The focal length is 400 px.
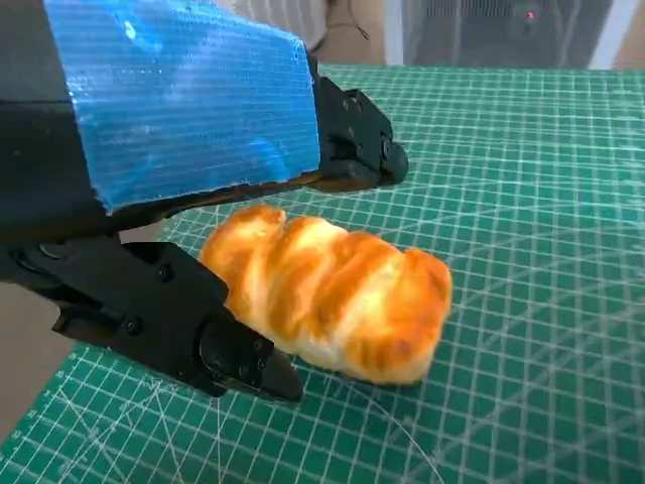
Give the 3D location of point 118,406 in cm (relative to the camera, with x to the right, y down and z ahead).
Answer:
(-9.3, 7.4, 18.0)

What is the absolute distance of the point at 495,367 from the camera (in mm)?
160

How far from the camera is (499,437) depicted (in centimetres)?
14.5

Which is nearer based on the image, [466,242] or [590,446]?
[590,446]

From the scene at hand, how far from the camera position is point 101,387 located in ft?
0.615

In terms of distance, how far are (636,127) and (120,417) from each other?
31.2cm

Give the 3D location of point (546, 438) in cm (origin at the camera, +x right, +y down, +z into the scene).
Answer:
(8.2, 7.0, 14.2)

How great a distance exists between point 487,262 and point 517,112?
0.402ft

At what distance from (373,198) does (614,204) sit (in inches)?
4.83

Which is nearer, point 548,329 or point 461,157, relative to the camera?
point 548,329

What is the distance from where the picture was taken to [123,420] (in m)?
0.175

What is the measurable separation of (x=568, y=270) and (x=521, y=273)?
0.021 m

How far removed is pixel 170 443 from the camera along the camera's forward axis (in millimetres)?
166

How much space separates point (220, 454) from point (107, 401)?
0.064 m

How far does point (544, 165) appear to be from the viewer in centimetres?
22.2

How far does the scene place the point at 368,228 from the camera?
219 millimetres

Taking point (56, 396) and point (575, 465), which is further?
point (56, 396)

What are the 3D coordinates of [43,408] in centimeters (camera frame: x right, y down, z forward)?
(-13.1, 7.8, 18.5)

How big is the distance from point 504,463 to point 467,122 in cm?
20.0

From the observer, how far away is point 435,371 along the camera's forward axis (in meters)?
0.164

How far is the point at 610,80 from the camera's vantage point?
25.4cm
